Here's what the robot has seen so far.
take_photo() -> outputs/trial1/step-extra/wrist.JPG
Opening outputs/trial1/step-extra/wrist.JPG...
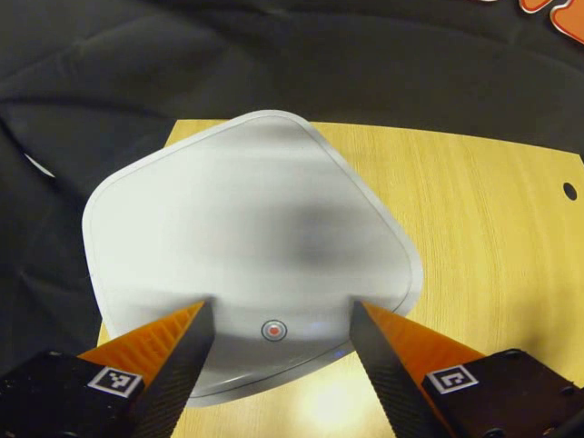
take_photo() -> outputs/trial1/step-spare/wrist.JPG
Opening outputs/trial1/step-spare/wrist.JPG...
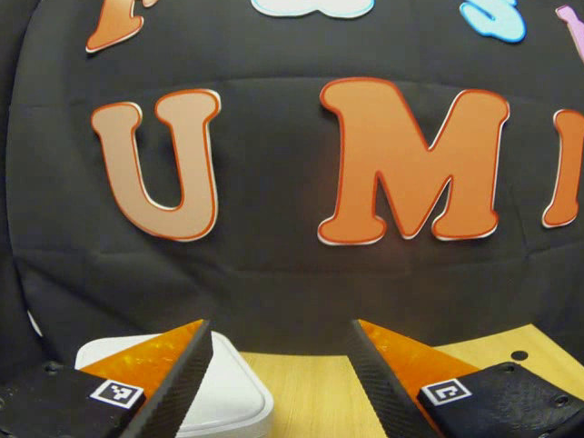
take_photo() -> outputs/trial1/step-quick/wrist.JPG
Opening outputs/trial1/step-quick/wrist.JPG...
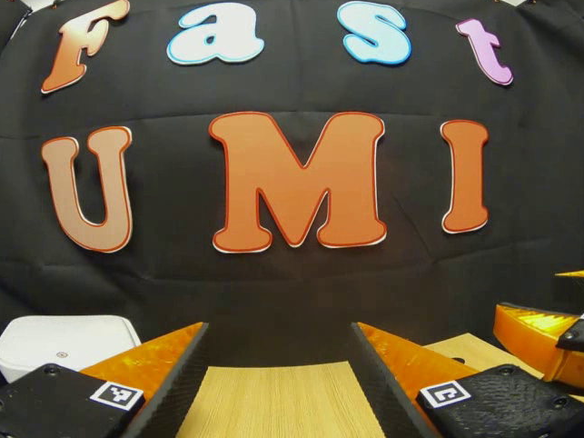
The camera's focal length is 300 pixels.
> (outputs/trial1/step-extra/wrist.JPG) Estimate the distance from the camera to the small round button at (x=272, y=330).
6.5 inches.
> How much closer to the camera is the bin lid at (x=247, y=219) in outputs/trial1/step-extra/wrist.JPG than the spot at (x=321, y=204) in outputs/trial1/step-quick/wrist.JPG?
15.4 inches.
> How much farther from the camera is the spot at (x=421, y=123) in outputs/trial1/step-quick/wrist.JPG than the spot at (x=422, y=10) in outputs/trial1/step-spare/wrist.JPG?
7.2 inches.
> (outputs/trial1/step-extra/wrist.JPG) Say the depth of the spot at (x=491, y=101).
16.8 inches.
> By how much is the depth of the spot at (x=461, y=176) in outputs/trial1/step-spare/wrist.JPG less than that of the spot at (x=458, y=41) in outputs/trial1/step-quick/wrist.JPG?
3.1 inches.
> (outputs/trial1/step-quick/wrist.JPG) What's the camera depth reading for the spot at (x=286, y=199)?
23.0 inches.
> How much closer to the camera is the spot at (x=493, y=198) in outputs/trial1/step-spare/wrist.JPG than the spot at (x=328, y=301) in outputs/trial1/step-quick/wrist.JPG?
5.8 inches.
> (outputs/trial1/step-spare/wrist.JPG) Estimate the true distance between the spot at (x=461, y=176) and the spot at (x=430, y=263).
8.1 inches.
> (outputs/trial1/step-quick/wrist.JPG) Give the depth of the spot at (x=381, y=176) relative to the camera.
23.4 inches.
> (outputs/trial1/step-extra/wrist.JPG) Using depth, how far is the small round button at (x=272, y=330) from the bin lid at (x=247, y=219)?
3.4 inches.
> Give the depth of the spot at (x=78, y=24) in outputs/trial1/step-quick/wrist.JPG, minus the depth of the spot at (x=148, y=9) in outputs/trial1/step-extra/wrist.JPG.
8.1 inches.
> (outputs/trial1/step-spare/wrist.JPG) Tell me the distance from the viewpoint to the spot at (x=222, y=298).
24.5 inches.
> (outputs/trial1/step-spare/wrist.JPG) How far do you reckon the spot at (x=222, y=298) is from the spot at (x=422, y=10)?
32.7 inches.
